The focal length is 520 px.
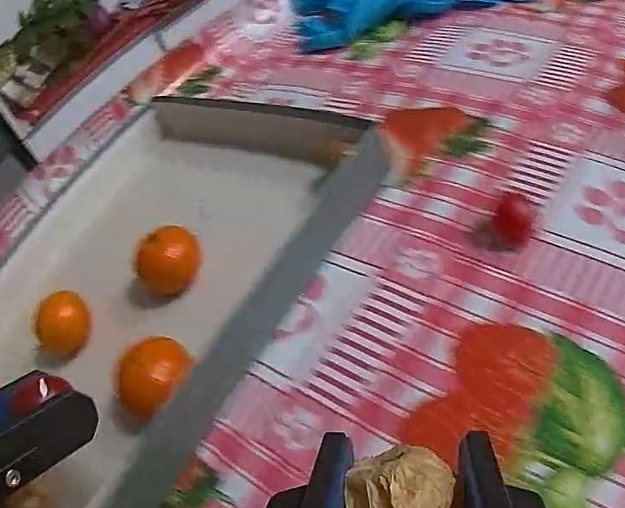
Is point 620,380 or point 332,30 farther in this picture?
point 332,30

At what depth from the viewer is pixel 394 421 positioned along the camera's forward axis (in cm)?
19.6

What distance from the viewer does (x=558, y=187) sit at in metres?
0.246

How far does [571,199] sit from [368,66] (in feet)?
0.664

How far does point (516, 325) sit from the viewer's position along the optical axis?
205 millimetres

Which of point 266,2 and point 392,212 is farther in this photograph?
point 266,2

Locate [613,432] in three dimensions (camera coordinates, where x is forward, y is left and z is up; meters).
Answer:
(0.161, -0.110, -0.065)

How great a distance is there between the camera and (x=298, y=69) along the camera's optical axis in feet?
1.350

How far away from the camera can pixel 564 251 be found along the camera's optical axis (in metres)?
0.220

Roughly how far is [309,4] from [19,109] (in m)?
1.327

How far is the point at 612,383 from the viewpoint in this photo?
17.3 centimetres

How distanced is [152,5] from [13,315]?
161.2 cm

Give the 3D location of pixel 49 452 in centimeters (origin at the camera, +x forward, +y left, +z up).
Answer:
(13.4, 8.1, -5.5)

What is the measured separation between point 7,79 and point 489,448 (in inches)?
70.23

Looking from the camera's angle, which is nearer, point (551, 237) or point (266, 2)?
point (551, 237)

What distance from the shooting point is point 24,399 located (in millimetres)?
151

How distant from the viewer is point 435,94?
0.330 meters

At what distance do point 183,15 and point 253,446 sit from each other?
5.746 ft

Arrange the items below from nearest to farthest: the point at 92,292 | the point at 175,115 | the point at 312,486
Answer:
the point at 312,486, the point at 92,292, the point at 175,115

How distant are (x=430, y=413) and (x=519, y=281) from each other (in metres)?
0.073

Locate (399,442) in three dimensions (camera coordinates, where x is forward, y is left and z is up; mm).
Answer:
(189, -33, -72)

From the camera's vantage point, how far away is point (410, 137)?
1.010ft

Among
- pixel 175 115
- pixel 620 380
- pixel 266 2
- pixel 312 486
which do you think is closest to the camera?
pixel 312 486
